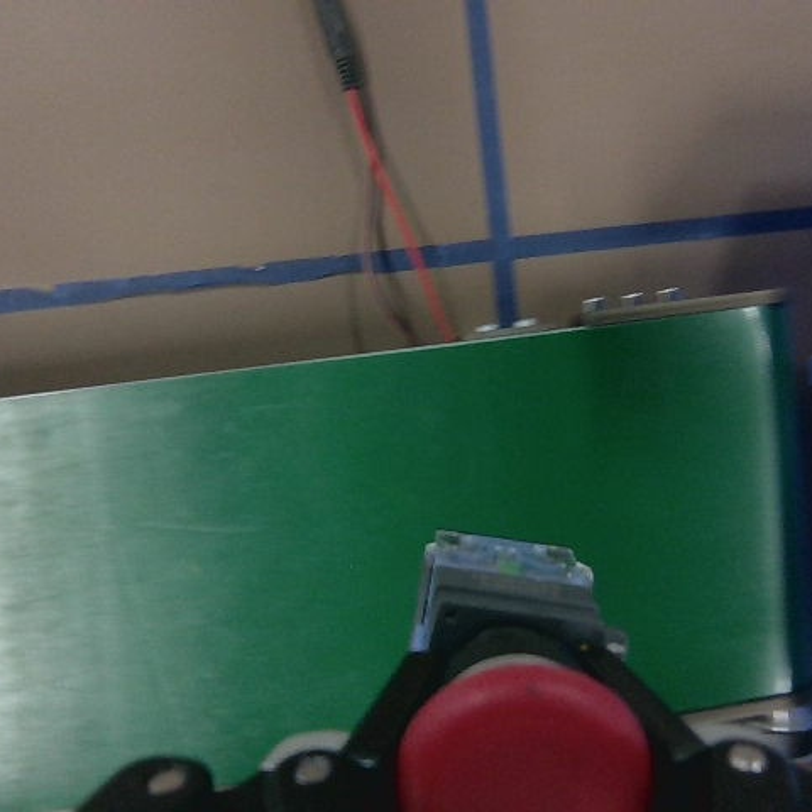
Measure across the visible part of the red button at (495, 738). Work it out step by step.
Real size ≈ 3.6 cm
Opposite edges: (403, 738), (645, 738)
Size in the image = 645 − 403 = 242 px
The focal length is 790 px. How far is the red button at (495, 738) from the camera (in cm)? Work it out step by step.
Distance from the camera = focal length × real size ÷ size in the image = 790 × 3.6 ÷ 242 = 11.8 cm
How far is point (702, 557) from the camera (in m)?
0.298
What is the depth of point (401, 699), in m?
0.130
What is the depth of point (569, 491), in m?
0.293
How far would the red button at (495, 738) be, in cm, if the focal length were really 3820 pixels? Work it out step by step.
Distance from the camera = focal length × real size ÷ size in the image = 3820 × 3.6 ÷ 242 = 56.8 cm
